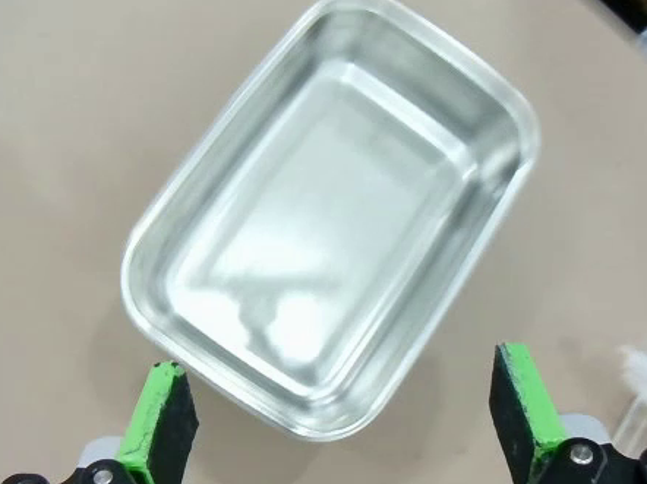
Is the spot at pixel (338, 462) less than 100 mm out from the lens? No.
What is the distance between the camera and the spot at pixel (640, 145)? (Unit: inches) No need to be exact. 13 in.
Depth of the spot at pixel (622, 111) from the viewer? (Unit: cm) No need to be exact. 33 cm.
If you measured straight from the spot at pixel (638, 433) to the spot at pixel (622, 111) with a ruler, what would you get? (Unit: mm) 222 mm.
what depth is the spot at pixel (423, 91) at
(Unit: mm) 300 mm.
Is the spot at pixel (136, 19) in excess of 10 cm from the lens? Yes.
